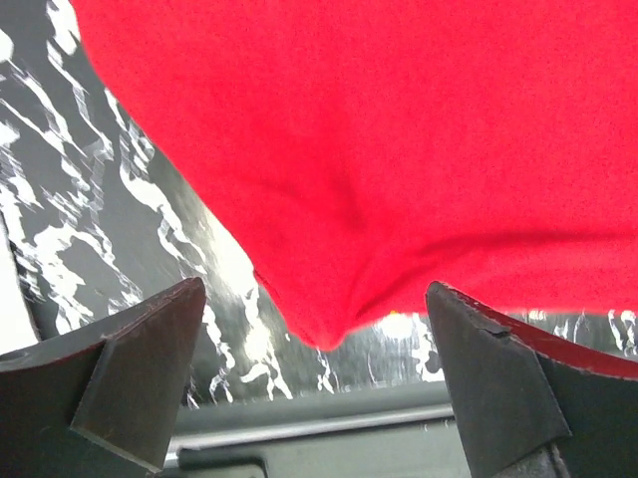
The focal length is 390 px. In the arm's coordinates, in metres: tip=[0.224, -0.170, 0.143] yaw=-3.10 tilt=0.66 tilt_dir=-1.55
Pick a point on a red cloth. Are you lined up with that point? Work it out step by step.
Red cloth: at (384, 148)
Spot straight below the gripper: (313, 235)
Error right in the image: about 0.046 m
Error up in the image: about 0.058 m
Image right, in the arm's axes = (cos(yaw), sin(yaw)) = (cos(-3.10), sin(-3.10)) = (-0.999, -0.042)
Image up, in the arm's axes = (-sin(yaw), cos(yaw)) = (0.042, -0.999)
Move = error right * image right + error up * image up = 0.046 * (-0.999, -0.042) + 0.058 * (0.042, -0.999) = (-0.044, -0.060) m
New position = tip + move = (0.224, -0.170) + (-0.044, -0.060) = (0.180, -0.230) m
Distance to move = sqrt((-0.044)^2 + (-0.060)^2) = 0.074 m
Lined up (within 0.02 m)? 0.074 >= 0.02, so no
